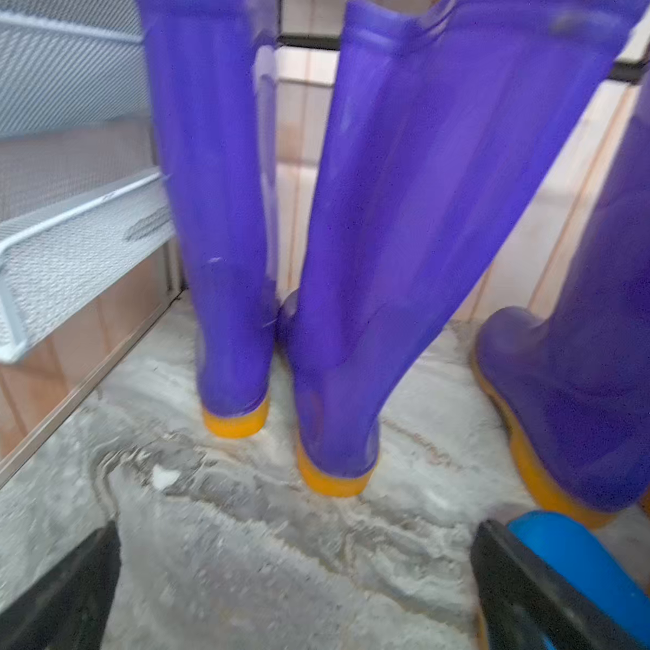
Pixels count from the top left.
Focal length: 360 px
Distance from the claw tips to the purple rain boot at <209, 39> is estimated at 16.5 cm.
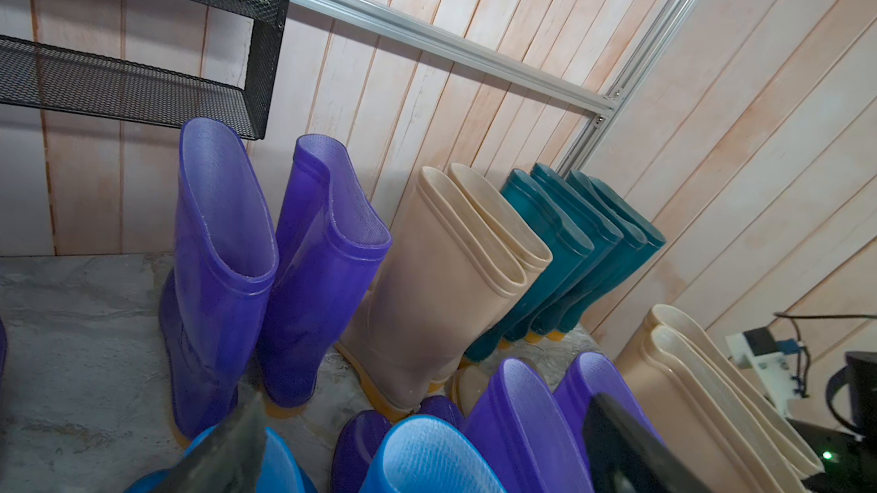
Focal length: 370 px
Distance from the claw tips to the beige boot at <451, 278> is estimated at 26.6 cm.
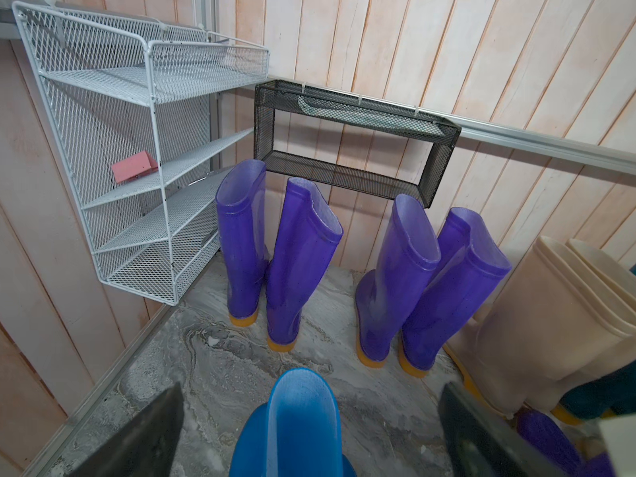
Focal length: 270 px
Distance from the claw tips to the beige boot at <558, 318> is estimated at 40.5 cm.
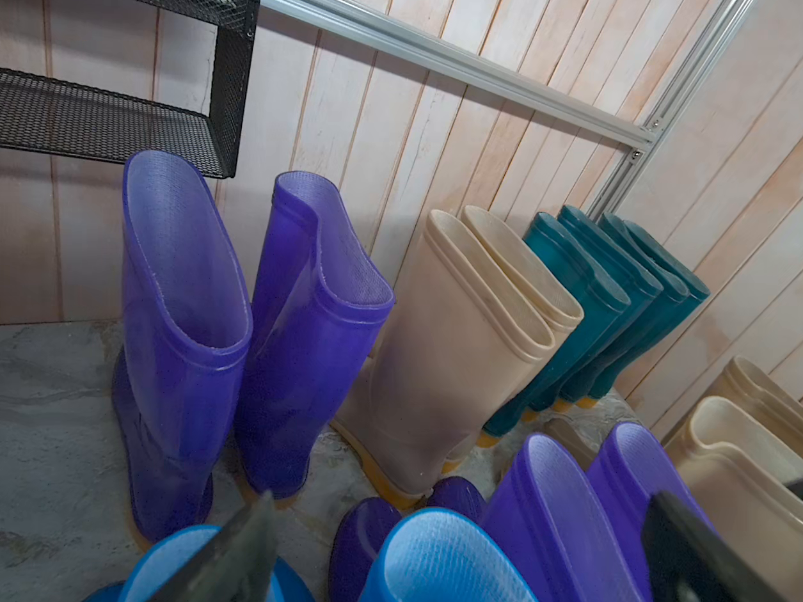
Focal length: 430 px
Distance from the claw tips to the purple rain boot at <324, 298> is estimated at 19.2 cm.
